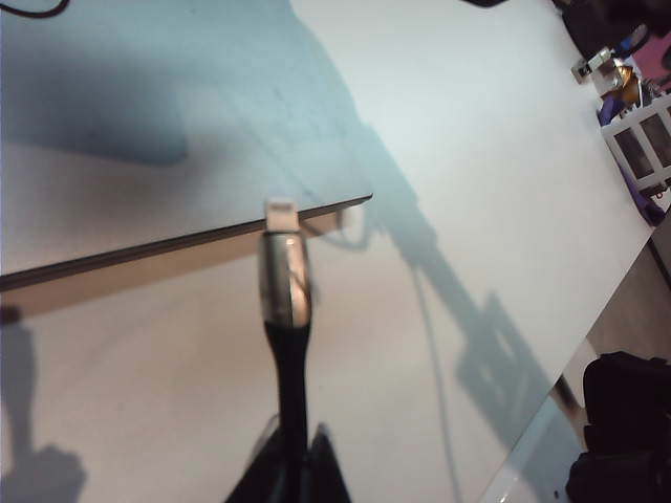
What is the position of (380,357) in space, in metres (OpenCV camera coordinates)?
(0.020, 0.060, 0.272)

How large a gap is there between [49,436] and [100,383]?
22 mm

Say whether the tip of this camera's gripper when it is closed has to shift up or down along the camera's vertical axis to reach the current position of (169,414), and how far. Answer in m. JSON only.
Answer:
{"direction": "down", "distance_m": 0.022}

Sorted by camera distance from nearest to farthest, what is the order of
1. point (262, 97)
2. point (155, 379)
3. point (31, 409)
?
point (31, 409), point (155, 379), point (262, 97)

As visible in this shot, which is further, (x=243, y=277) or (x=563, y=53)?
(x=563, y=53)

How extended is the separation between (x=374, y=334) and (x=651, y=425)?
3.911 feet

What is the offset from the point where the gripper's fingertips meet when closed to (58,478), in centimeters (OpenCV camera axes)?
(-8.0, 3.2, 5.3)

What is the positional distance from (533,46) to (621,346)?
241.3 cm

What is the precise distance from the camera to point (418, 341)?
0.990ft

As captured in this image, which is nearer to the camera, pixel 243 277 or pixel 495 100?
pixel 243 277

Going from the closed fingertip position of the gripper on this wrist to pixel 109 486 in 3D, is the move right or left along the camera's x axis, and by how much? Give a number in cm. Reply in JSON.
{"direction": "left", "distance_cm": 6.8}

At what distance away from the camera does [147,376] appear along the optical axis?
6.99 inches

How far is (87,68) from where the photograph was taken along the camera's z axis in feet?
0.606

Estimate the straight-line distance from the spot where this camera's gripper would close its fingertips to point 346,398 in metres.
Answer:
0.153

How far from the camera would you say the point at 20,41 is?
0.169 metres

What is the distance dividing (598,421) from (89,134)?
4.831 ft

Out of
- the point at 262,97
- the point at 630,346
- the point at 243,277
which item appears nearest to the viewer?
the point at 243,277

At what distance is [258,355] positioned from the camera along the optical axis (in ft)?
0.703

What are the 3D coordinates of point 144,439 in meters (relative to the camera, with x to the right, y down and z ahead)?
(-0.071, 0.066, 0.170)

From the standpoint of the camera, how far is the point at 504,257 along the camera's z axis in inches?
17.19

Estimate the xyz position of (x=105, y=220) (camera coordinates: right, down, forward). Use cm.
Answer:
(-8.4, -1.1, 16.8)

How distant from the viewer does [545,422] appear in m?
0.380

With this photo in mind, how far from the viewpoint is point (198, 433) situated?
0.603 ft

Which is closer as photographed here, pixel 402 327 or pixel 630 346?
pixel 402 327

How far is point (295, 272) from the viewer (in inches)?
3.62

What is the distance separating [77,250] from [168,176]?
0.162 ft
